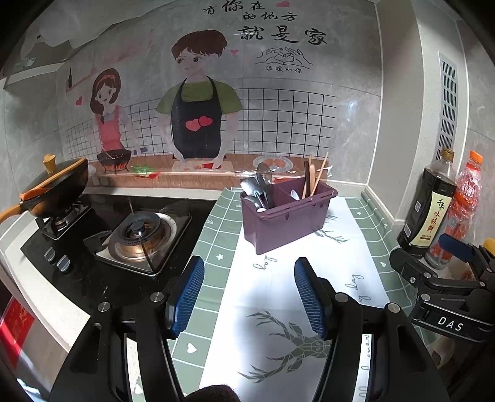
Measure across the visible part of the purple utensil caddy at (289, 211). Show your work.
True size: about 12.6 cm
Edges: (282, 182), (297, 239)
Apparent size = sqrt((297 - 282)^2 + (239 - 182)^2) = 59 px
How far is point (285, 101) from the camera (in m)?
0.45
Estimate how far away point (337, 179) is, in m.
0.54
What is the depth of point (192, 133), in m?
0.53
